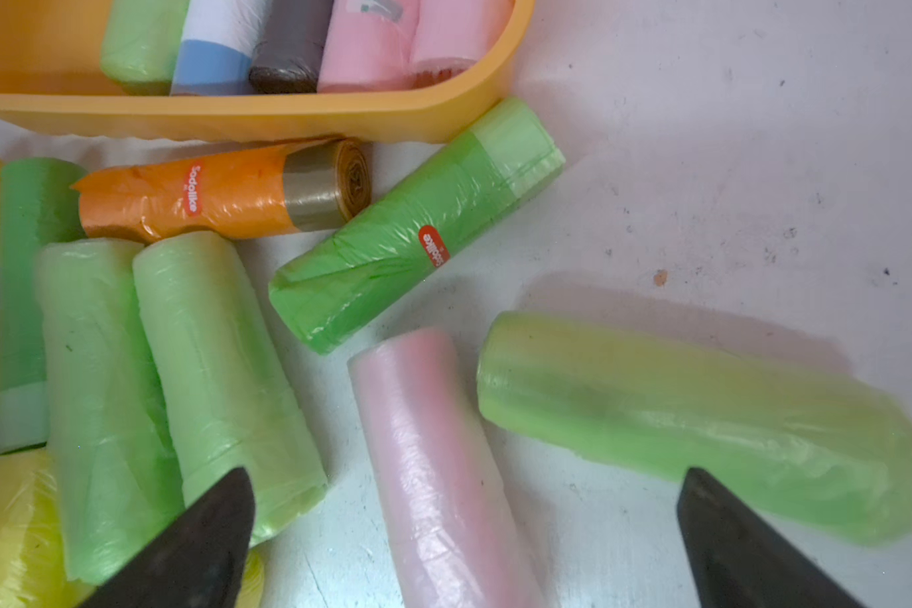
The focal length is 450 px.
After swapping the positions of the pale green roll at (x=236, y=418) and the bright green roll at (x=806, y=441) in an editor, which side of the pale green roll at (x=236, y=418) is the bright green roll at (x=806, y=441) on, right or left? Left.
Switching this landscape shot to portrait by rotating it 90 degrees to the left, is the pale green roll at (x=236, y=418) below or above the bright green roll at (x=806, y=441)? Below.
